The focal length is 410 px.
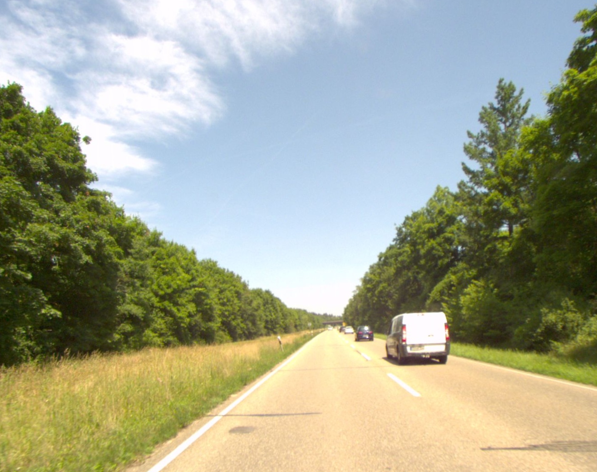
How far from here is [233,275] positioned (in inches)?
3071

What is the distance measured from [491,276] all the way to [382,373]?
21637mm

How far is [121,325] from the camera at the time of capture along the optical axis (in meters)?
33.3

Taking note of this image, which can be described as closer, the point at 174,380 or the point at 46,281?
the point at 174,380

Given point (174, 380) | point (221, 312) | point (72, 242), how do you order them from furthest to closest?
point (221, 312) > point (72, 242) > point (174, 380)

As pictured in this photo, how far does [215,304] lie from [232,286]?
53.4 ft

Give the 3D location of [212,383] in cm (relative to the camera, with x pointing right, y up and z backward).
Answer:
(-265, -447, -1215)

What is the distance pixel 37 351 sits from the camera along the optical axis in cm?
2195

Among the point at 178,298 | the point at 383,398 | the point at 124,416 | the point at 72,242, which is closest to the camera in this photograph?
the point at 124,416

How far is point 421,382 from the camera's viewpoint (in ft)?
34.8

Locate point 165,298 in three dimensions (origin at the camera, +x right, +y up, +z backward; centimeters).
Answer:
(-1487, -712, -4713)

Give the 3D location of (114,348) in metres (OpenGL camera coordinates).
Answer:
(-13.20, -8.08, -29.59)

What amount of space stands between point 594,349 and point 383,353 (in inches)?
395

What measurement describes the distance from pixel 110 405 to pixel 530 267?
27215mm

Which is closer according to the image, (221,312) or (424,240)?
(424,240)

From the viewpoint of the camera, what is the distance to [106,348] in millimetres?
27860

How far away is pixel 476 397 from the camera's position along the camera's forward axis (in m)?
8.13

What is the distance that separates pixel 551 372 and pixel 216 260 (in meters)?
64.8

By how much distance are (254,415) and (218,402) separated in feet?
5.00

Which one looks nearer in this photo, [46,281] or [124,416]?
[124,416]

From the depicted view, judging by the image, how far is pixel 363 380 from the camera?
11.7m

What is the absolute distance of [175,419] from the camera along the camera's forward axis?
7179 millimetres

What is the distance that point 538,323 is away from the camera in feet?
59.7
